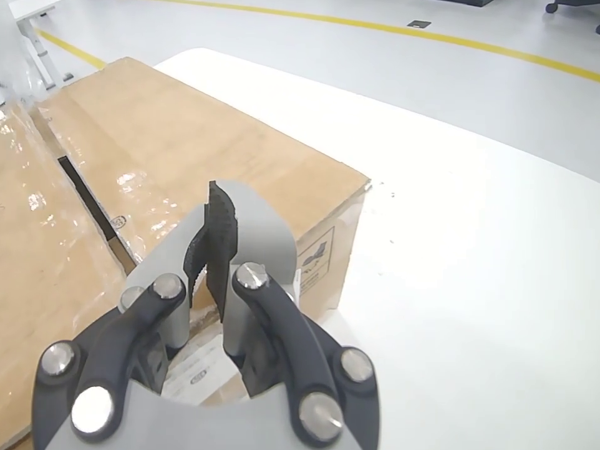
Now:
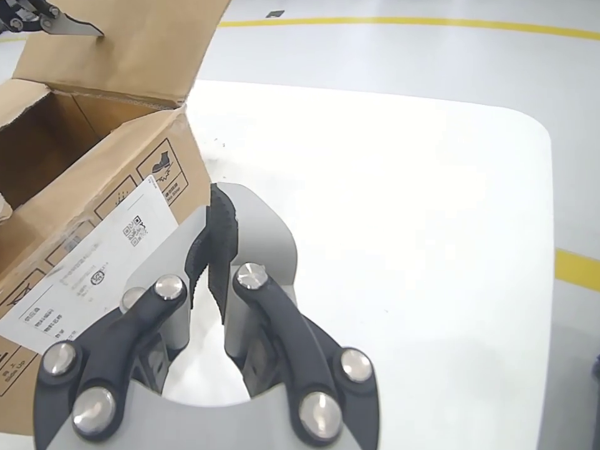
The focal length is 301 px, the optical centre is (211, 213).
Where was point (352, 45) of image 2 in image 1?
[504, 81]
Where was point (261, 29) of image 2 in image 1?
[398, 37]
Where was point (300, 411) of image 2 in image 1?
on the gripper
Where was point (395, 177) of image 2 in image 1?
out of view
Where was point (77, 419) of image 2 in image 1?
on the gripper
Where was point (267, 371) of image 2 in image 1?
on the gripper
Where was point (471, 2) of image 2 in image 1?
out of view
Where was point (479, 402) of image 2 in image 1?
out of view
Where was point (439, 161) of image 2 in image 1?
out of view
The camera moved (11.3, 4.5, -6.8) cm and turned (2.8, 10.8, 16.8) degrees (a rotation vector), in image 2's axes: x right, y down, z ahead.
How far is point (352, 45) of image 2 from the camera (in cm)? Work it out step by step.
In image 1: (504, 81)
Lens distortion: too large to triangulate
Depth by eye ≈ 166.6 cm
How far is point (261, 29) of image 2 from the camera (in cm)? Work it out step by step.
In image 1: (398, 37)
Lens distortion: too large to triangulate
Depth by eye ≈ 207.8 cm
